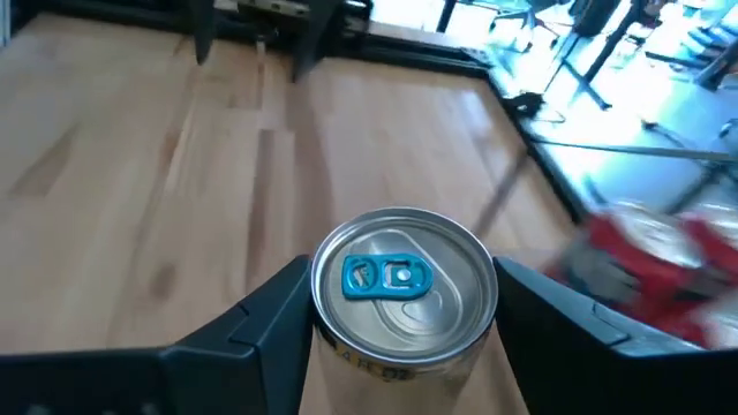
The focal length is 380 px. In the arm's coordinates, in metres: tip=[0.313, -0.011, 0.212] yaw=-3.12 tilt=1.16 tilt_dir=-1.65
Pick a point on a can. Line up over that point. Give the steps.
Can: pixel (404, 324)
Going straight down, the gripper lands at: (412, 272)
Offset right in the image ≈ -0.004 m
Offset up in the image ≈ -0.019 m
Image right, in the arm's axes = (cos(yaw), sin(yaw)) = (cos(-3.12), sin(-3.12)) = (-1.000, -0.022)
Image up, in the arm's axes = (-sin(yaw), cos(yaw)) = (0.022, -1.000)
Move = offset right · image right + offset up · image up = -0.004 · (-1.000, -0.022) + (-0.019) · (0.022, -1.000) = (0.004, 0.019) m
New position = tip + move = (0.313, -0.011) + (0.004, 0.019) = (0.317, 0.008) m
Distance to move = √(0.004² + 0.019²) = 0.019 m
Lined up before the move (within 0.02 m)? 0.019 < 0.02, so yes
